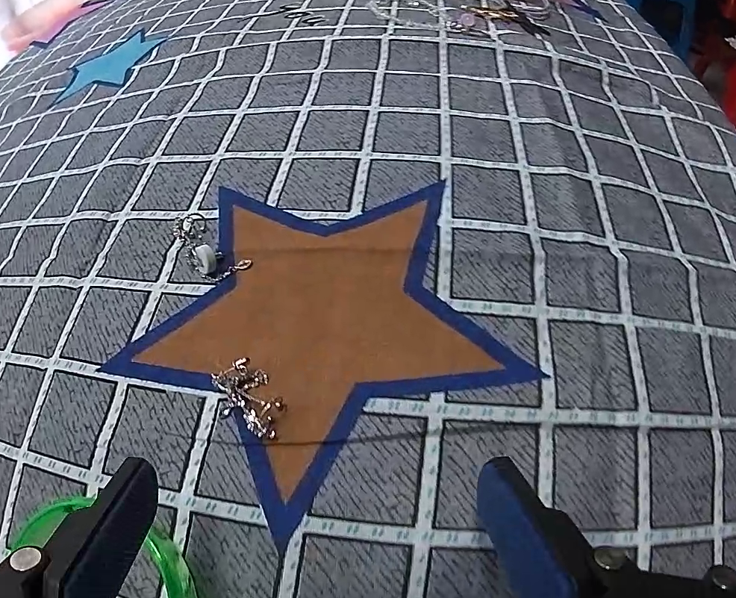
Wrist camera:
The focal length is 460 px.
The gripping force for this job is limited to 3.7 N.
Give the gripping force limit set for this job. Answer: 3.7 N
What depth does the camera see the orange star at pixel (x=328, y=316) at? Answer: 17.2cm
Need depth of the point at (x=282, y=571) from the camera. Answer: 12.3cm
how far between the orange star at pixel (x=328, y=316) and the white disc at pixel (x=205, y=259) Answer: 5.7cm
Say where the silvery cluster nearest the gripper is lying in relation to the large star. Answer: It is lying on the lower left part of the large star, across its blue border.
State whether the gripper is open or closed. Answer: The gripper is open.
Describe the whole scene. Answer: A grey cloth with a white grid pattern and colourful star shapes covers the surface. Small silvery, jewellery-like pieces lie around a large brown star with a blue border, and more small items sit at the far end. Two dark gripper fingers and part of a green ring-shaped object are visible along the bottom.
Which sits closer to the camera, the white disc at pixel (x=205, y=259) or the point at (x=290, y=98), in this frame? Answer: the white disc at pixel (x=205, y=259)
